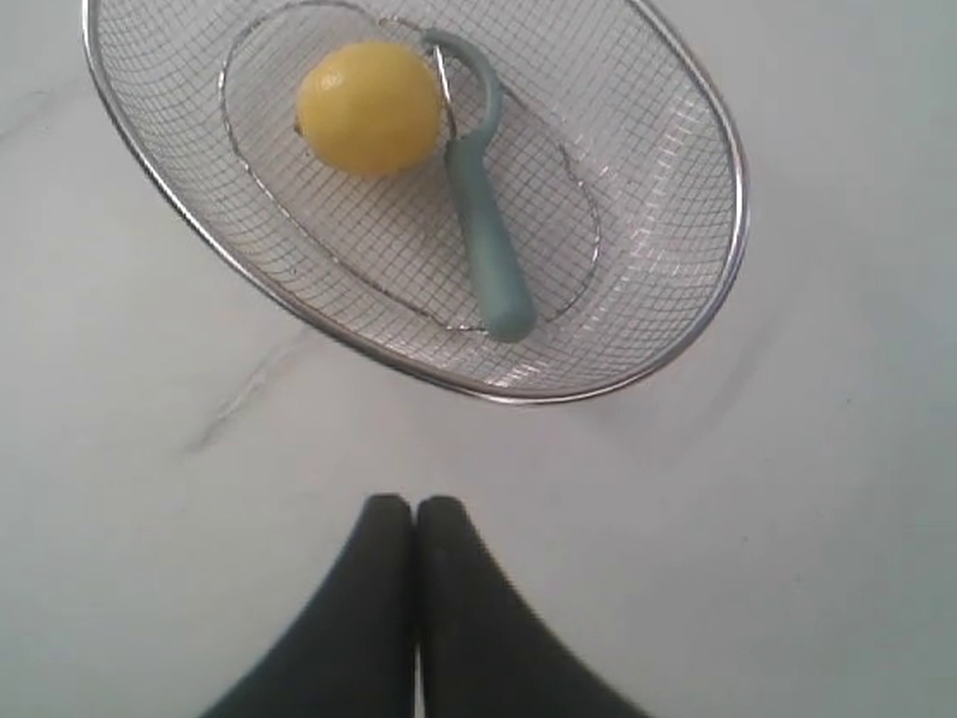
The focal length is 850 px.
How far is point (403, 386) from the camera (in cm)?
39.4
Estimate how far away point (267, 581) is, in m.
0.364
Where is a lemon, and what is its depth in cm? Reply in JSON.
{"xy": [367, 111], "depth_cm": 37.3}
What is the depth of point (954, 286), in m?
0.427
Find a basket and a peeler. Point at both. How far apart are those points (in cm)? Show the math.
Basket: pixel (716, 133), depth ≈ 37.3 cm
Peeler: pixel (487, 238), depth ≈ 38.9 cm
Gap in the image plane ≈ 10.7 cm
Depth gap = 38.9 − 37.3 = 1.6 cm
Distance = √(gap in the image plane² + depth gap²) = √(10.7² + 1.6²) = 10.8 cm
